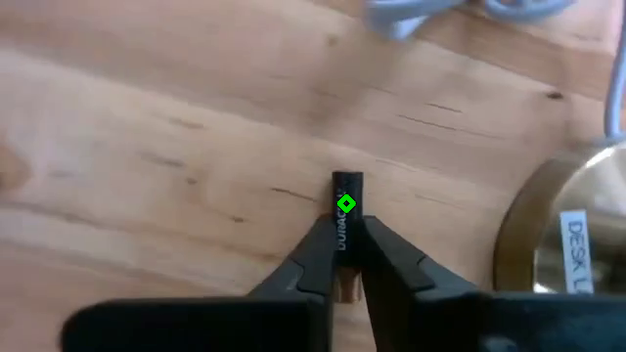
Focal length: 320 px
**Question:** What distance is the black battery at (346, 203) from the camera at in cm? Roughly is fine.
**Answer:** 10 centimeters

